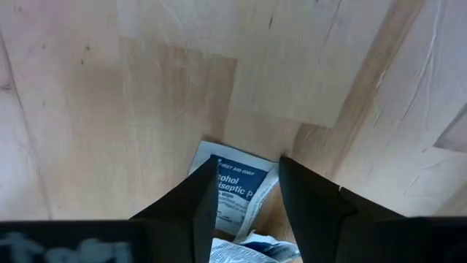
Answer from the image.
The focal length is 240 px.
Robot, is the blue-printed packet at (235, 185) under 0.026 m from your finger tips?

yes

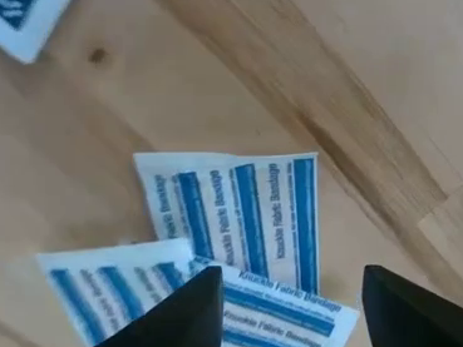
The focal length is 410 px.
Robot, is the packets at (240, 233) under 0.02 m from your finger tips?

no

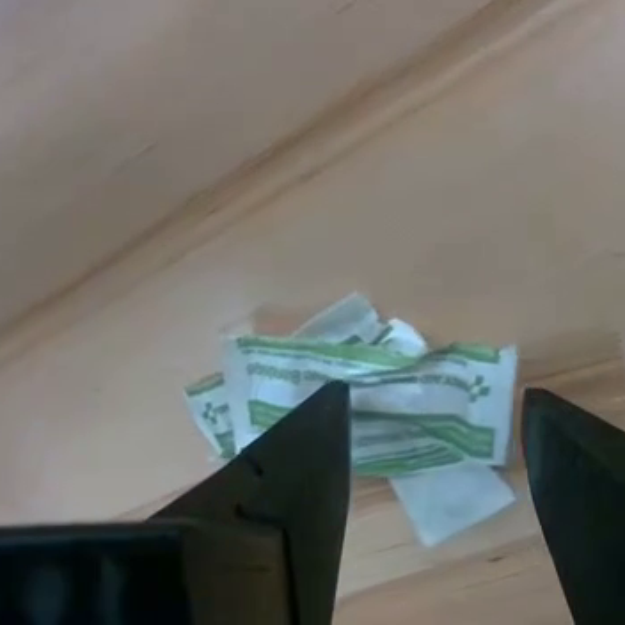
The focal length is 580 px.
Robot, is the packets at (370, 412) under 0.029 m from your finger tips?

yes

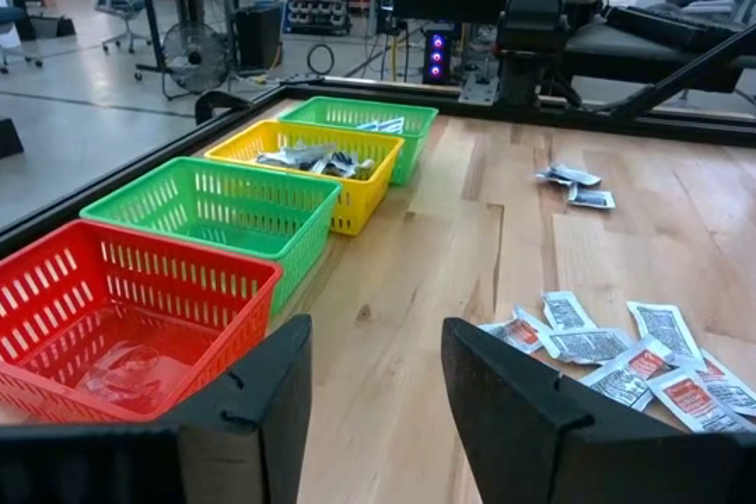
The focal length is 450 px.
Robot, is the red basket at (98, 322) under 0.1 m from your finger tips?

no

